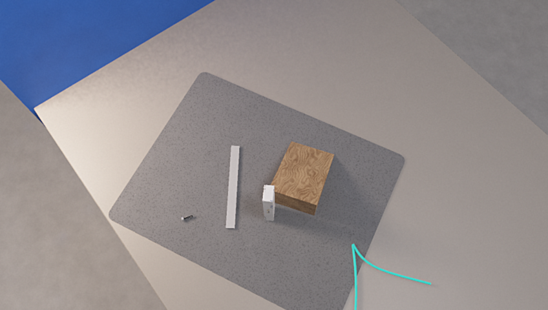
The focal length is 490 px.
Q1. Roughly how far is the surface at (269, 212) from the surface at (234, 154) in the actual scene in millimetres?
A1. 191

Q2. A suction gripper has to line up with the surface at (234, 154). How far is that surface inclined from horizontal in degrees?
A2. 1

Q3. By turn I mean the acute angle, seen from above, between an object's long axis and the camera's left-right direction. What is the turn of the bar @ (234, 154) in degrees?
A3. 89

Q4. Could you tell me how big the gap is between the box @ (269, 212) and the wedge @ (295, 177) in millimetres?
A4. 8

